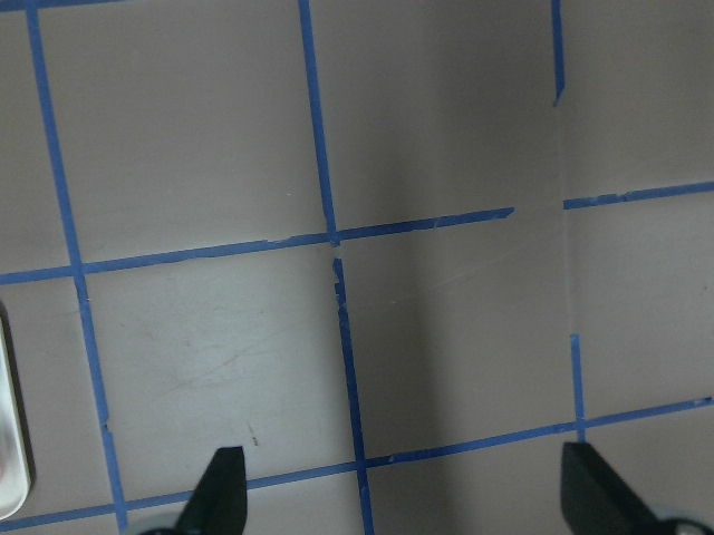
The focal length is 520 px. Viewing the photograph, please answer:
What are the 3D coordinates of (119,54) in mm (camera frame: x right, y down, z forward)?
(-208, -187, 448)

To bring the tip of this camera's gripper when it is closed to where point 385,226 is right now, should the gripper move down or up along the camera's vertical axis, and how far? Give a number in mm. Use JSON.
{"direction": "up", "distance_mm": 99}

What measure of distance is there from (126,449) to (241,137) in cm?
31.3

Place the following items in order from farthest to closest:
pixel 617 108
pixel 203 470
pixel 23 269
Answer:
pixel 617 108, pixel 203 470, pixel 23 269

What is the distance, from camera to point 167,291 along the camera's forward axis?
0.478 meters

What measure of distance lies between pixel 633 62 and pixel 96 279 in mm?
569

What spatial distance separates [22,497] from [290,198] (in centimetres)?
37.2

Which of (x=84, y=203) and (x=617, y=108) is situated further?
(x=617, y=108)

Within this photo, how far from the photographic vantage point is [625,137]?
0.542 metres

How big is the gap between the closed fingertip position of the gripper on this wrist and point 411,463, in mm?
411

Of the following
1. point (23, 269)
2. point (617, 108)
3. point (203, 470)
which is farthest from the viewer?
point (617, 108)

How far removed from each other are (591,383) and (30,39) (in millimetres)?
638

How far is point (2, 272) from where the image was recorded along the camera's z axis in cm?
45.2

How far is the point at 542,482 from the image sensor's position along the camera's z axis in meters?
0.574

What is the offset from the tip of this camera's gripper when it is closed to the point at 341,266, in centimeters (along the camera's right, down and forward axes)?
(-3.0, -6.0, 34.4)

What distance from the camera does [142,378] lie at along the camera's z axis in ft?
1.587

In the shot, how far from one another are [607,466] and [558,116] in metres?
0.469

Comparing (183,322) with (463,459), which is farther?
(463,459)

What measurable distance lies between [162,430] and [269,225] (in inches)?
8.69

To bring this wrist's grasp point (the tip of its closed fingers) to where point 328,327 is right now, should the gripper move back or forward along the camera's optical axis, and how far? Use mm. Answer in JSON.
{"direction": "forward", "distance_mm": 349}

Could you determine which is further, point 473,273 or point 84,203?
point 473,273

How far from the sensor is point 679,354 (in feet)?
1.927

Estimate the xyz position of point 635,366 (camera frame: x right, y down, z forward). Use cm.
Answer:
(30.8, 10.8, 57.8)

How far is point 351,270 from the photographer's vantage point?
507 mm

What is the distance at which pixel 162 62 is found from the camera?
1.492 feet

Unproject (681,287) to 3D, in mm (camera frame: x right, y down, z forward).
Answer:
(358, 19, 576)

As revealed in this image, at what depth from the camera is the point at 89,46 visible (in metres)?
0.443
